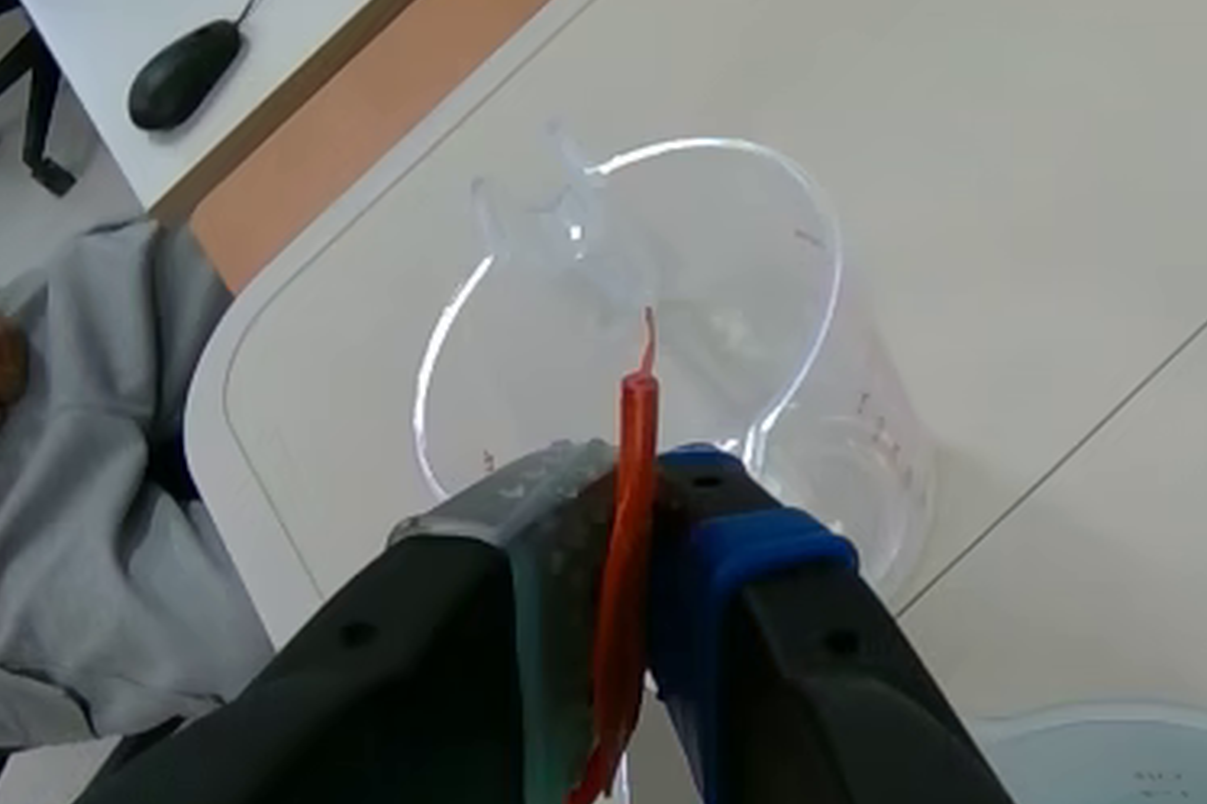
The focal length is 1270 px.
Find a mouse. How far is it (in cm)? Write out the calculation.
Location: (185, 69)
Opposite edges: (136, 123), (236, 23)
Size in pixels = √((236 - 136)² + (123 - 23)²) = 141 px
Actual size ≈ 10.7 cm
Distance from the camera = focal length × actual size / size in pixels = 1270 × 10.7 / 141 = 96.4 cm
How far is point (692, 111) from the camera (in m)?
0.392
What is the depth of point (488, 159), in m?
0.422
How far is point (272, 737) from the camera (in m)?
0.077
